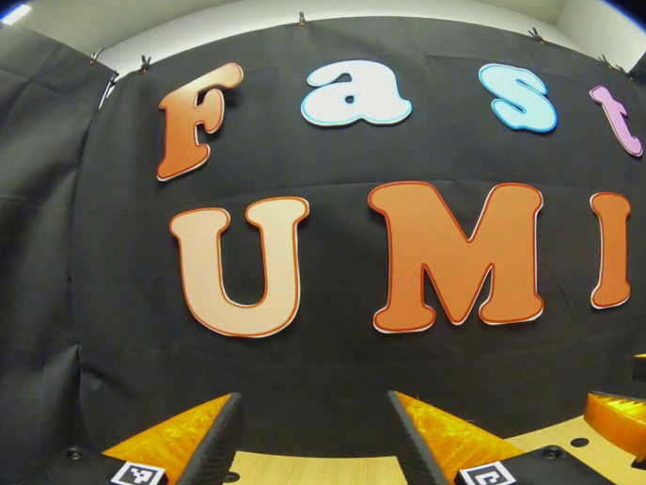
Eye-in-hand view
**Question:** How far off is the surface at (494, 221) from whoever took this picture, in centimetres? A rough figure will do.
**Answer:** 46 centimetres

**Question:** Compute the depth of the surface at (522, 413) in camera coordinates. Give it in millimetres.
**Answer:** 404 millimetres

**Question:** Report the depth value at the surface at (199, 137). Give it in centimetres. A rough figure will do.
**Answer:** 60 centimetres

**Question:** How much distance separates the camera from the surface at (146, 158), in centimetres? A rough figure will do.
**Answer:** 63 centimetres

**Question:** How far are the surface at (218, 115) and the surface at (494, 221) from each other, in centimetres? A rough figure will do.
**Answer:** 61 centimetres

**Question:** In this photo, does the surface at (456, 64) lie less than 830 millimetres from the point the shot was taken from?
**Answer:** yep

